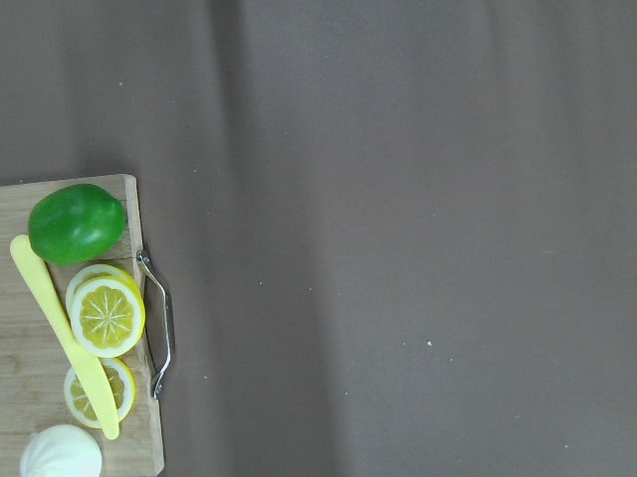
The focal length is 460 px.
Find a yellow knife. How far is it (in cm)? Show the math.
Position in the image: (34, 270)
Edge pixels: (17, 237), (119, 430)
Size in the image = √((119 - 17)² + (430 - 237)²) = 218 px
Physical size ≈ 16.8 cm
Distance = focal length · physical size / size in the image = 460 · 16.8 / 218 = 35.4 cm
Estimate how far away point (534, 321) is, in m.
0.33
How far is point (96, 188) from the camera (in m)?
0.32
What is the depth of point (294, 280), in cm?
35.2
